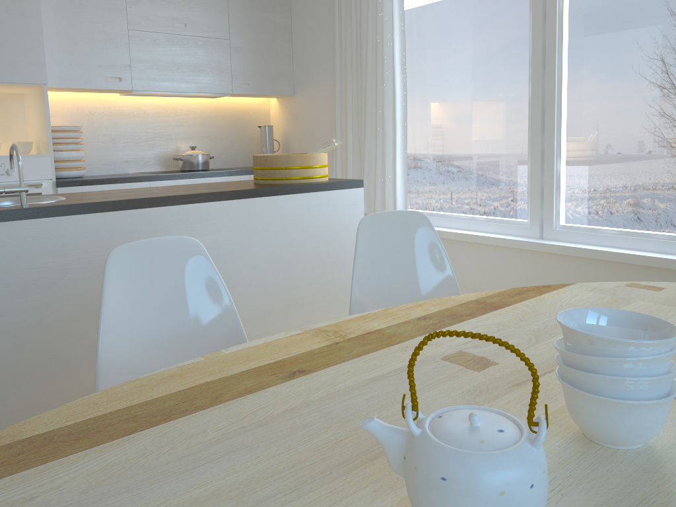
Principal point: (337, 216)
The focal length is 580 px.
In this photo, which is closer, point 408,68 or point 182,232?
point 182,232

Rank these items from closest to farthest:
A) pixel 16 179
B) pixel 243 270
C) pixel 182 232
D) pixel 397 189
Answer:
pixel 182 232
pixel 243 270
pixel 16 179
pixel 397 189

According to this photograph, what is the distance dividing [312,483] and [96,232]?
1655 millimetres

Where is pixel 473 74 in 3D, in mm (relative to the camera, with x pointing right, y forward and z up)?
(851, 3685, 898)

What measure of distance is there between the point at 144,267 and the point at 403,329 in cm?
69

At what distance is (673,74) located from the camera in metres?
2.80

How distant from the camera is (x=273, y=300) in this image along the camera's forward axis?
2619mm

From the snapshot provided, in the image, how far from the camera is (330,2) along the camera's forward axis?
4526mm

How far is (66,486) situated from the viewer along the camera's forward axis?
71cm

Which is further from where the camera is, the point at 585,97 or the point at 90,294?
the point at 585,97

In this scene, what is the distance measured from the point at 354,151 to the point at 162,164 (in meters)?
1.59

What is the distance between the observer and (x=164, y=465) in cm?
76

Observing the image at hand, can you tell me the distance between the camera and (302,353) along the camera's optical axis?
3.75ft

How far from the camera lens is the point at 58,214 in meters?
2.02

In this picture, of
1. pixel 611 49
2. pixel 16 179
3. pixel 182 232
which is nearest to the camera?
pixel 182 232

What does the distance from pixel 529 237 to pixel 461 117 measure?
90 cm

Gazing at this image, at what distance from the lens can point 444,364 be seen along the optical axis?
1066 millimetres

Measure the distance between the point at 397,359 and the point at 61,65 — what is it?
11.7ft

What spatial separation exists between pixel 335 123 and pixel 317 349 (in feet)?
11.4

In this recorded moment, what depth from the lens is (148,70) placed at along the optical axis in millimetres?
4197

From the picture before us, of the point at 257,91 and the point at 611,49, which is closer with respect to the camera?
the point at 611,49

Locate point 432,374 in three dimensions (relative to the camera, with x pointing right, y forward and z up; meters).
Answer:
(0.17, 1.02, -0.28)

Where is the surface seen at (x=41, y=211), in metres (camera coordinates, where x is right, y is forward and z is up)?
(-1.01, 1.98, 0.02)
